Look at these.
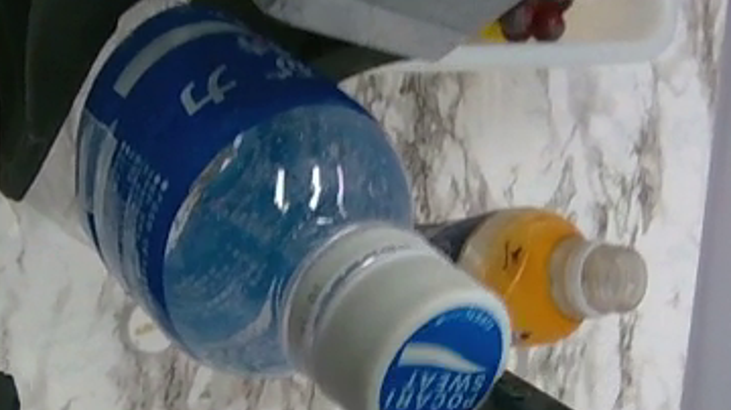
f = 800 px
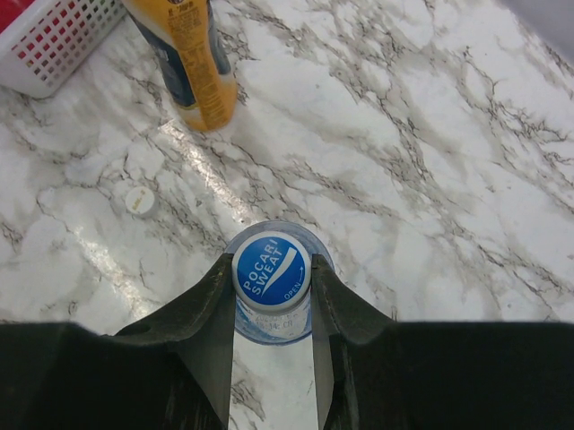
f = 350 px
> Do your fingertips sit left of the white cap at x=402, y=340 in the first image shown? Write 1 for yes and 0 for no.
1
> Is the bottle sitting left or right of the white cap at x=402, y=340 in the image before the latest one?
right
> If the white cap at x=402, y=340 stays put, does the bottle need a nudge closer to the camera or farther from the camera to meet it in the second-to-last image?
closer
